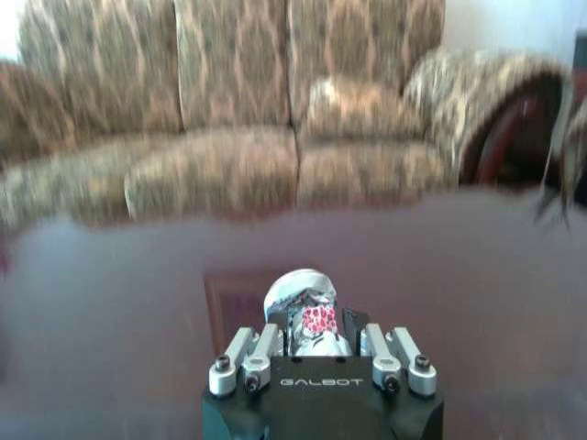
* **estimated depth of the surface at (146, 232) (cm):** 53.1
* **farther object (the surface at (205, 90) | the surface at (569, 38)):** surface at (569, 38)
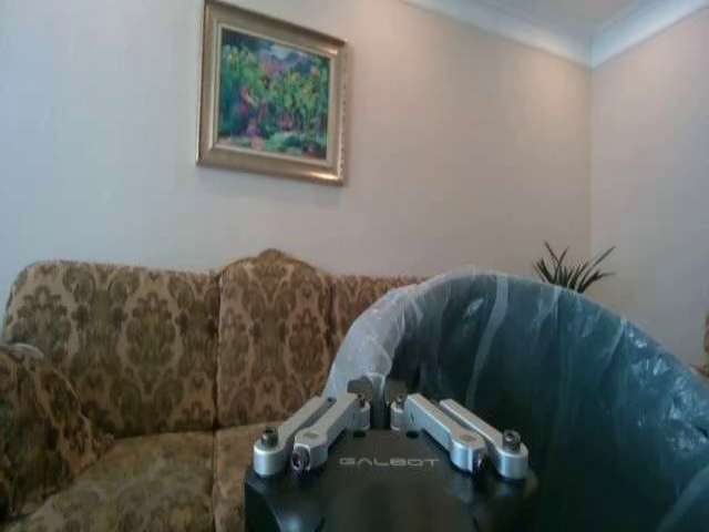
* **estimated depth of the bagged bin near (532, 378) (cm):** 27.4
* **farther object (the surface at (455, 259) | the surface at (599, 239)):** surface at (599, 239)
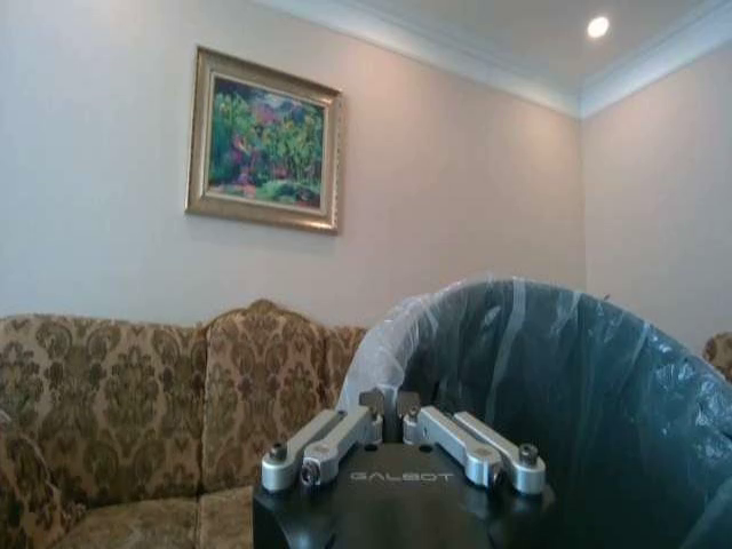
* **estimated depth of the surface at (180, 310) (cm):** 177.3
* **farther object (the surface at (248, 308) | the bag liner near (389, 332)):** surface at (248, 308)
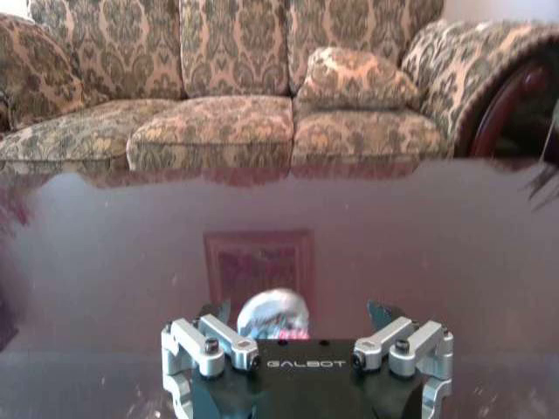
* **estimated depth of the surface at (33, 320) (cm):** 28.6
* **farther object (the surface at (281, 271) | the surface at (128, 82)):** surface at (128, 82)
